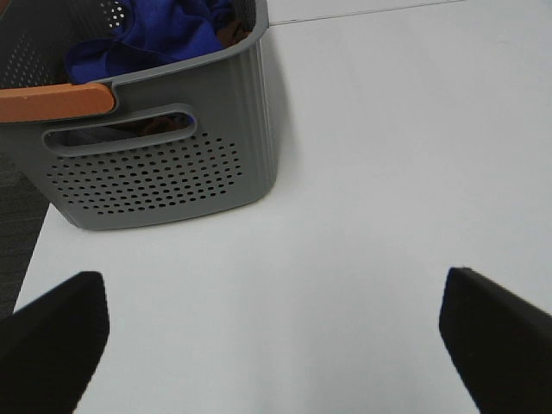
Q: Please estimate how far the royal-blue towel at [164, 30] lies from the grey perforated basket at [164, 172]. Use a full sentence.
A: The direct distance between the royal-blue towel at [164, 30] and the grey perforated basket at [164, 172] works out to 0.229 m.
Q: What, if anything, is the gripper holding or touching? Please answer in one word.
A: Nothing
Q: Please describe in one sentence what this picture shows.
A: A grey perforated basket with an orange handle, containing blue and brownish fabric, stands on a white surface, with two dark gripper fingers visible at the lower left and right edges.
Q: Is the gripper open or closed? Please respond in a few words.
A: The gripper is open.
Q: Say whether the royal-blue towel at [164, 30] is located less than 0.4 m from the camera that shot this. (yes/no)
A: no
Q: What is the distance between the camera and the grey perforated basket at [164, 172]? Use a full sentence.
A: The grey perforated basket at [164, 172] lies at roughly 0.387 m from the camera.
